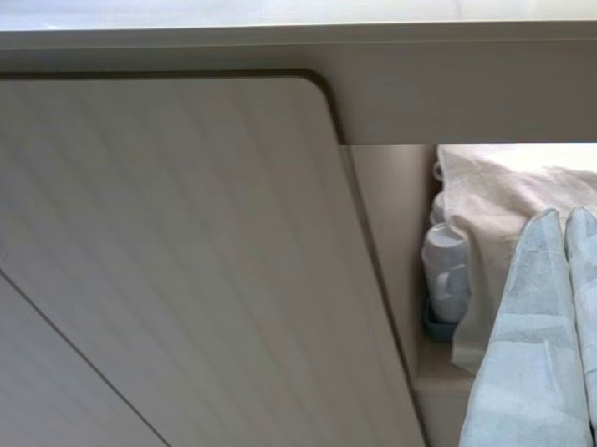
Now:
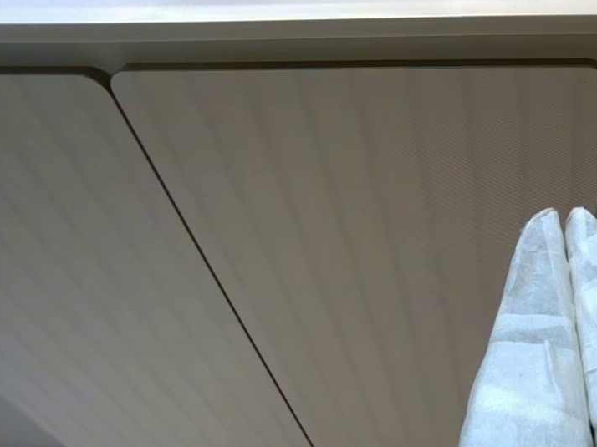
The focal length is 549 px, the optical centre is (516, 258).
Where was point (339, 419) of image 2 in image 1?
[190, 424]
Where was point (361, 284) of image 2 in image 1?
[159, 292]
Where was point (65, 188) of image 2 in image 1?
out of view
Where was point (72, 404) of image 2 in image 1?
out of view
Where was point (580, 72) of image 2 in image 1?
[291, 82]
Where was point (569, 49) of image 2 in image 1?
[280, 60]
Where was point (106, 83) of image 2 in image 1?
out of view
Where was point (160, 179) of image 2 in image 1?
out of view
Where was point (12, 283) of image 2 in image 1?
out of view
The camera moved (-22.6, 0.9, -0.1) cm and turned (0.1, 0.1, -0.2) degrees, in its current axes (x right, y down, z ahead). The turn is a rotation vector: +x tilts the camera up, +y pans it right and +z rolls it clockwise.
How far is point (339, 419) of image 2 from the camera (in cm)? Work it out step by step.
Match in image 1: (190, 424)
Lens distortion: small
Corrected for the turn = (190, 424) rotated by (-0.1, -0.1, 0.2) degrees = (188, 424)
Parallax in x = 188 - 339 = -151 px
Pixels from centre = 188 - 516 = -328 px
Depth = (focal length * move right - pixels from centre * move ahead) / parallax = (549 * (-22.6) - (-328) * (-0.1)) / (-151) = (-12407.4 - 32.8) / (-151) = -12440.2 / (-151) = 82.4 cm
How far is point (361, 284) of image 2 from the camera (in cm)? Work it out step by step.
Match in image 1: (159, 292)
Lens distortion: small
Corrected for the turn = (159, 292) rotated by (-0.1, -0.1, 0.2) degrees = (157, 292)
Parallax in x = 157 - 361 = -204 px
Pixels from centre = 157 - 516 = -359 px
Depth = (focal length * move right - pixels from centre * move ahead) / parallax = (549 * (-22.6) - (-359) * (-0.1)) / (-204) = (-12407.4 - 35.9) / (-204) = -12443.3 / (-204) = 61.0 cm
